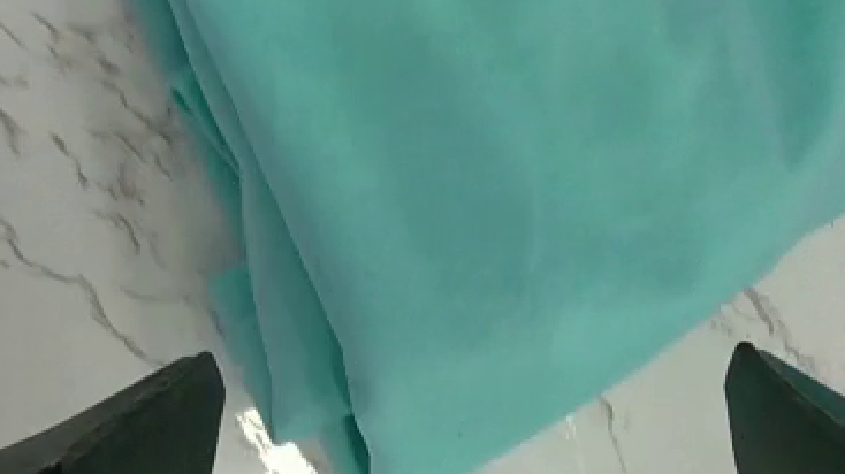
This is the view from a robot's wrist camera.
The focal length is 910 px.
Q1. As seen in the frame, on which horizontal side of the teal fabric at (519, 31) are the fingertips?
Options: left | right
A1. left

Q2. Is 5 cm of forward travel enough to carry the fingertips beyond the point where they line up with the teal fabric at (519, 31)?
Options: Yes | No
A2. No

